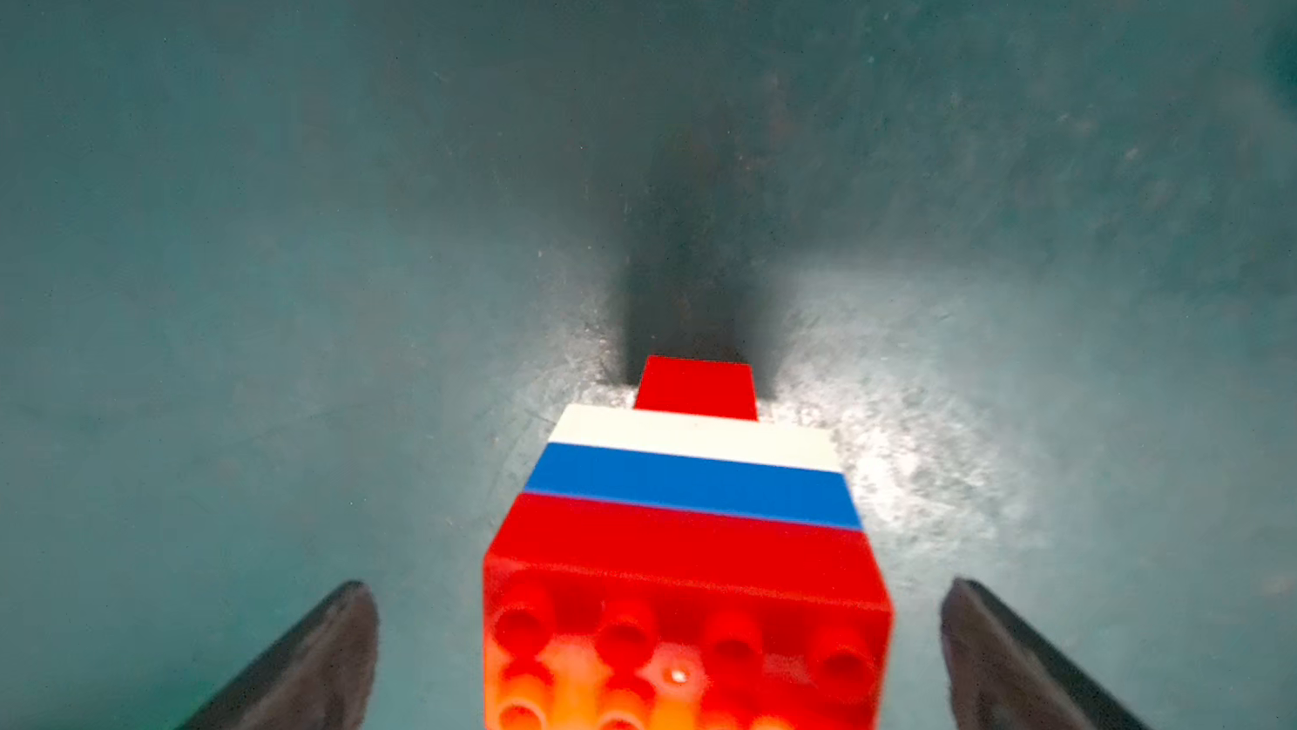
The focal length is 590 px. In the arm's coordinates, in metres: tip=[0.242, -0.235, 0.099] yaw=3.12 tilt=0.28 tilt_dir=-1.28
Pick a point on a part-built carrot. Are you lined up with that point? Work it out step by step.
Part-built carrot: pixel (689, 568)
Going straight down, the gripper lands at: (659, 629)
Error right in the picture ≈ 0.005 m
Error up in the picture ≈ 0.011 m
Picture right, in the arm's axes = (cos(yaw), sin(yaw)) = (cos(3.12), sin(3.12)) = (-1.000, 0.022)
Picture up, in the arm's axes = (-sin(yaw), cos(yaw)) = (-0.022, -1.000)
Move = error right × picture right + error up × picture up = 0.005 × (-1.000, 0.022) + 0.011 × (-0.022, -1.000) = (-0.005, -0.011) m
Target = tip + move = (0.242, -0.235) + (-0.005, -0.011) = (0.237, -0.246) m
Distance to move = √((-0.005)² + (-0.011)²) = 0.012 m
Lined up (within 0.02 m)? 0.012 < 0.02, so yes
